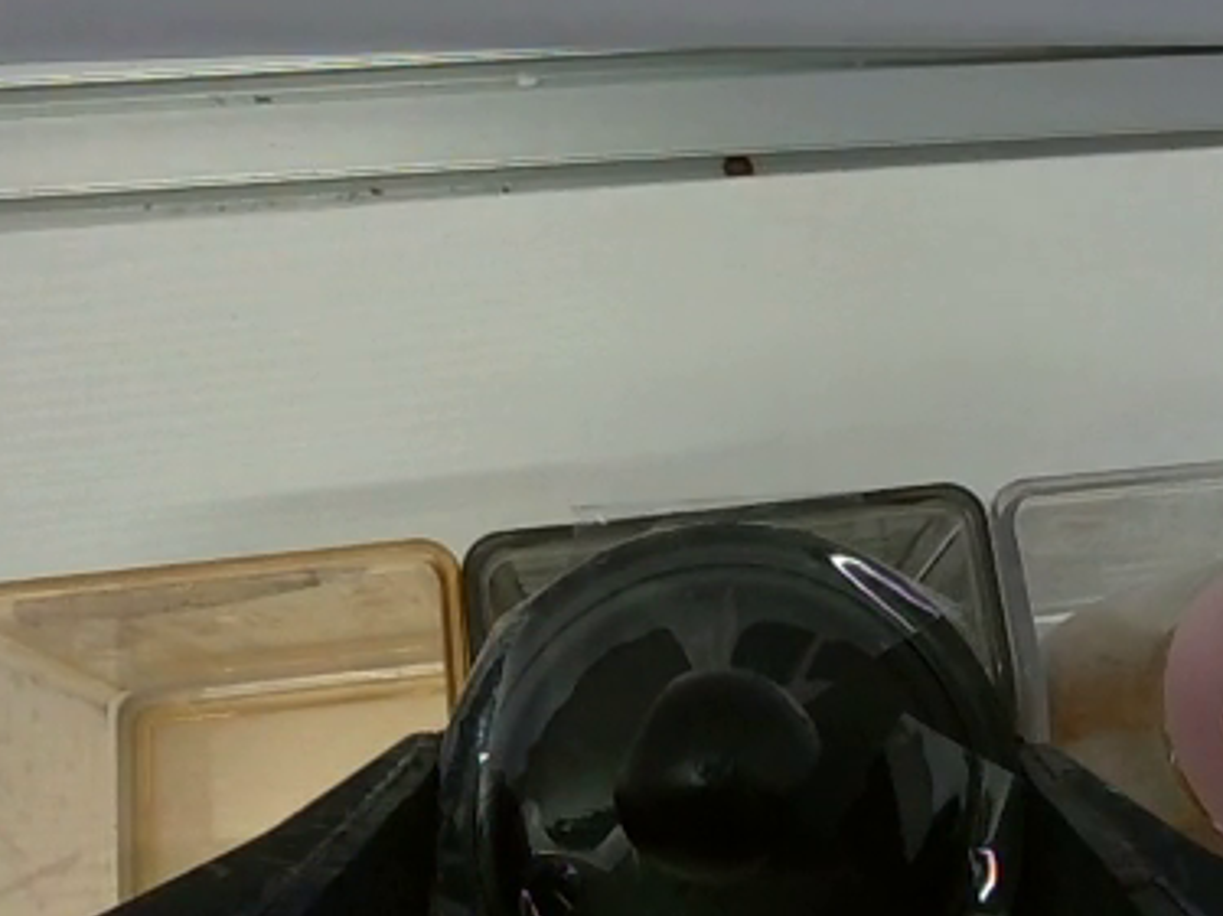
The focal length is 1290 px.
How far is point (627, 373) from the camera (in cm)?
26.9
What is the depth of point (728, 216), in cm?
28.0
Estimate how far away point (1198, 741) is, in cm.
16.6
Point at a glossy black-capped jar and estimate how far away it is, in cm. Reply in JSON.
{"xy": [735, 885], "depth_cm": 12.5}
